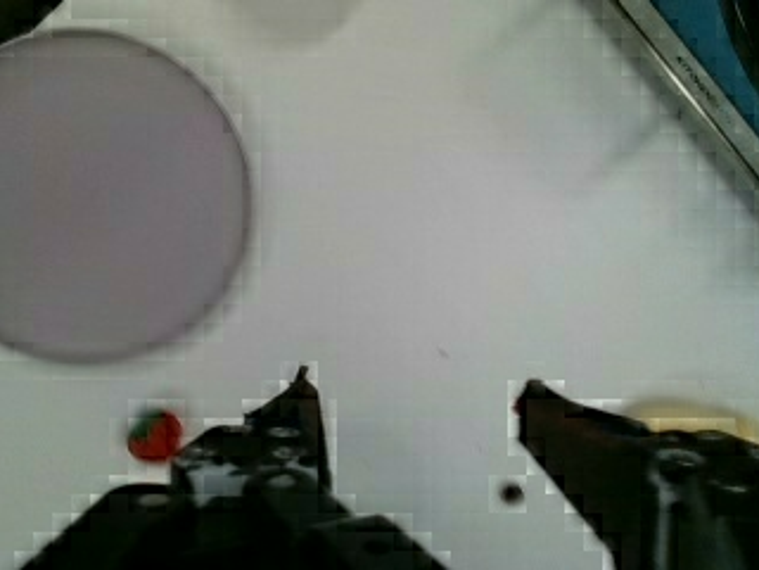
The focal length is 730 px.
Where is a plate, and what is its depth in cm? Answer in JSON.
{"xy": [84, 198], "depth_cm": 53.1}
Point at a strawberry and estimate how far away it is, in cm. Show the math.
Location: (157, 433)
Endpoints: (126, 437), (181, 437)
Span in pixels = 181 − 126 = 55 px
Actual span ≈ 4.0 cm
Distance from the camera = focal length × actual span / span in pixels = 730 × 4.0 / 55 = 53.1 cm
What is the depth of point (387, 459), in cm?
54.0
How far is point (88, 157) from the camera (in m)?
0.526
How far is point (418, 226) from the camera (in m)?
0.552
